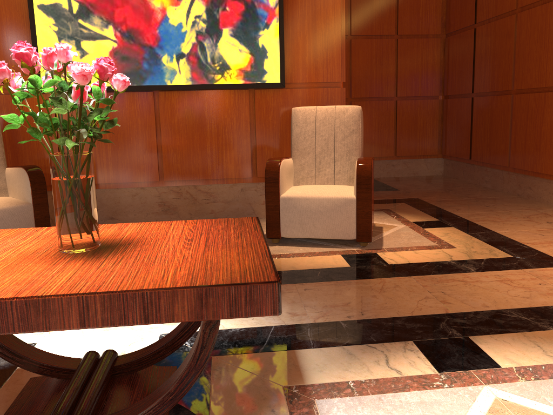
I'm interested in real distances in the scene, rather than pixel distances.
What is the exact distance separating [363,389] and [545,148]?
3.77m

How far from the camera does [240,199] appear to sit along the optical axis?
423 cm

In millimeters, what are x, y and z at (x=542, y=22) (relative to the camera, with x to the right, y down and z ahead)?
(2467, -1538, 4438)

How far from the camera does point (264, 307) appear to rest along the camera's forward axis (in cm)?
112

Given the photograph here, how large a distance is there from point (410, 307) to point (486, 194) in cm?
332

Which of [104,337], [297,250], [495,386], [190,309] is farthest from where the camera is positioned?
[297,250]

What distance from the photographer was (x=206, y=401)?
1562 mm

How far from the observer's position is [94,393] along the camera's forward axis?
143 cm

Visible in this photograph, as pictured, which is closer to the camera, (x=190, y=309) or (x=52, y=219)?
(x=190, y=309)

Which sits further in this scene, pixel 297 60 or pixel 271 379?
pixel 297 60

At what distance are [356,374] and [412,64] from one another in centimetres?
545

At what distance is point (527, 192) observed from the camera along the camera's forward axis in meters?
4.85

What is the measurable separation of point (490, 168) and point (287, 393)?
4702 mm

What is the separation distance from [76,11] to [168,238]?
2976 mm

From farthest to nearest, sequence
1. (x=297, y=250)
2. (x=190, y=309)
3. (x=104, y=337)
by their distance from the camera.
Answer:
(x=297, y=250), (x=104, y=337), (x=190, y=309)

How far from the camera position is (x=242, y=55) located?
3.95 m

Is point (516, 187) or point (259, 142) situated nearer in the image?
point (259, 142)

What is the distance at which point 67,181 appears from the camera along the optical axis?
4.44ft

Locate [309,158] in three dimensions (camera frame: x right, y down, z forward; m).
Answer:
(0.25, -0.23, 3.65)

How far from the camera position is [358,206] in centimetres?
321

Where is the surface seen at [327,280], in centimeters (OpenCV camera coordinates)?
(28, 51, 264)

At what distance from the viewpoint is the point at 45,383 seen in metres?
1.66

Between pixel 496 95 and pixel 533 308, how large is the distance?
3.62 m
